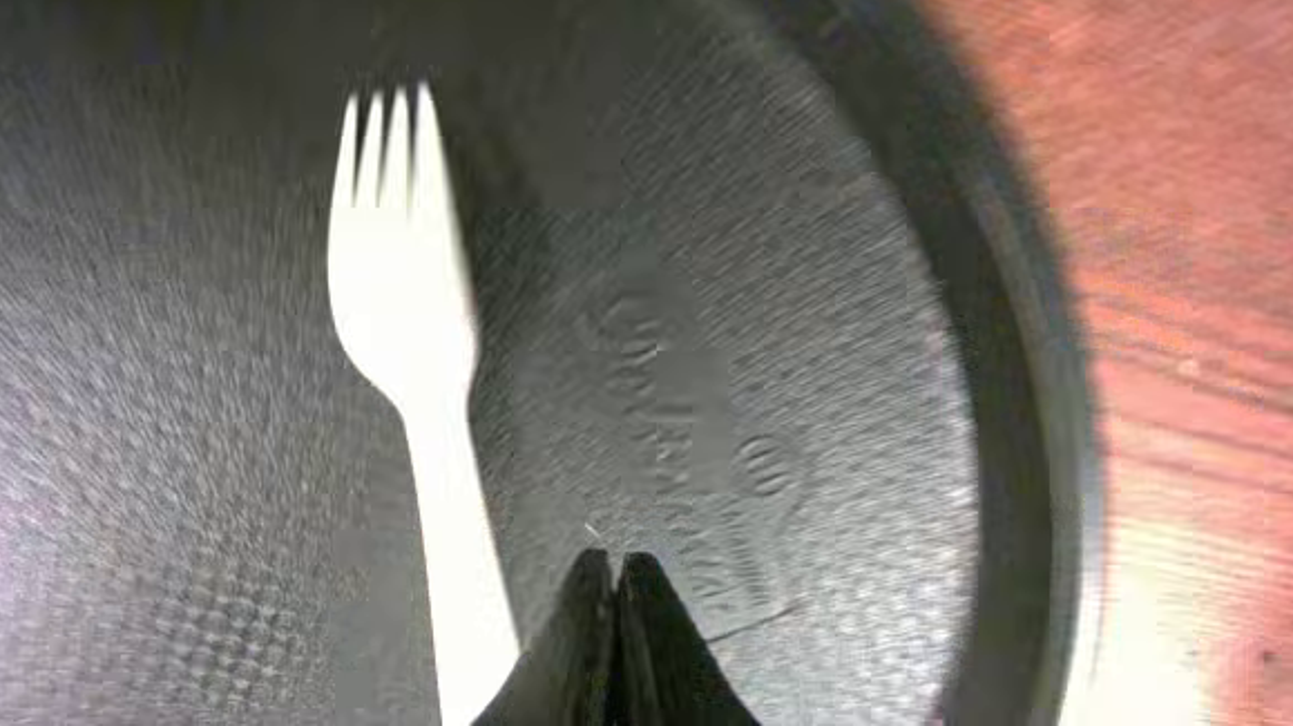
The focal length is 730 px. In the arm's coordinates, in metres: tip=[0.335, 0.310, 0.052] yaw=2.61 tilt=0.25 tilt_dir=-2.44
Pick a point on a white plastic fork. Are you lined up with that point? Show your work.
White plastic fork: pixel (400, 291)
Where the gripper would land: (592, 445)
Offset right in the image ≈ -0.036 m
Offset up in the image ≈ 0.032 m
Image right, in the arm's axes = (cos(yaw), sin(yaw)) = (cos(2.61), sin(2.61)) = (-0.862, 0.507)
Image up, in the arm's axes = (-sin(yaw), cos(yaw)) = (-0.507, -0.862)
Move = offset right · image right + offset up · image up = -0.036 · (-0.862, 0.507) + 0.032 · (-0.507, -0.862) = (0.015, -0.046) m
Goal = tip + move = (0.335, 0.310) + (0.015, -0.046) = (0.350, 0.264) m
Length of the move = √(0.015² + (-0.046)²) = 0.048 m
Lined up (within 0.02 m)? 0.048 ≥ 0.02, so no
